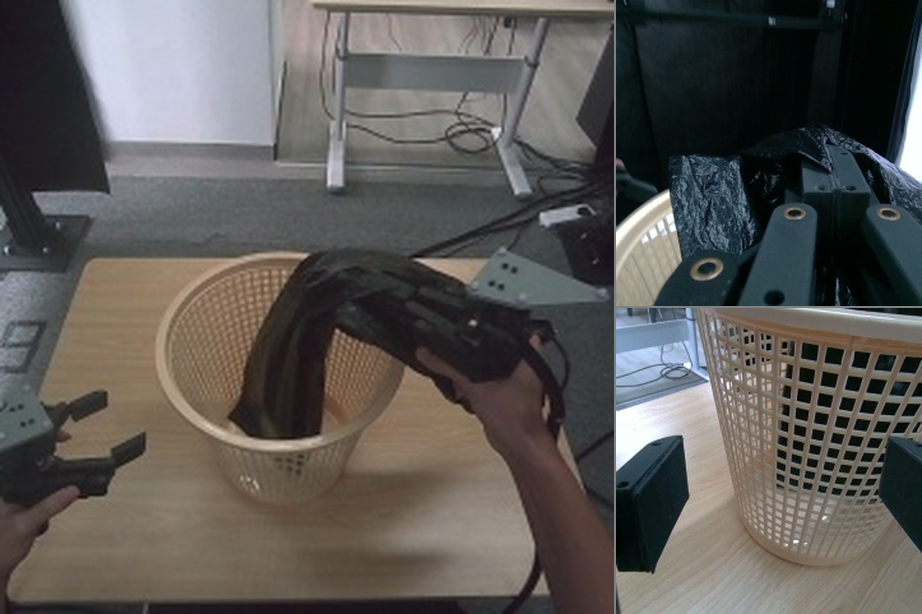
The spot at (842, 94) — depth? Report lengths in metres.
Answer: 1.60
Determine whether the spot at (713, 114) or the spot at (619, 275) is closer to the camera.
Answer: spot at (619, 275)
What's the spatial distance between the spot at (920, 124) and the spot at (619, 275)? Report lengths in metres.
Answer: 1.95
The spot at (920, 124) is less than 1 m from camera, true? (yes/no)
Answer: no
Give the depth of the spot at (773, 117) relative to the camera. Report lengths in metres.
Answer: 1.53
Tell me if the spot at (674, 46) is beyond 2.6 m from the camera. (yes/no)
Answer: no
